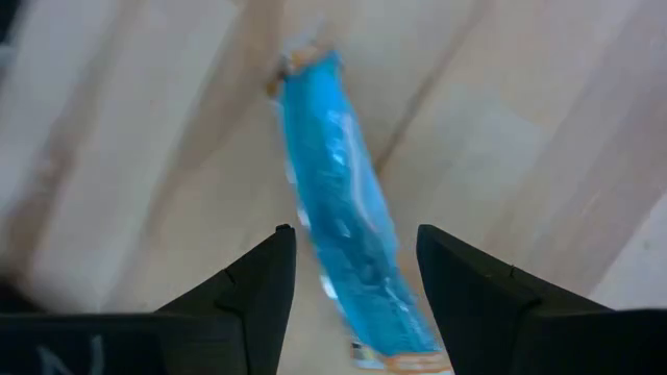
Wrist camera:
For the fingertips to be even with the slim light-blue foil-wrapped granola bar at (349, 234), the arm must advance 13 mm.
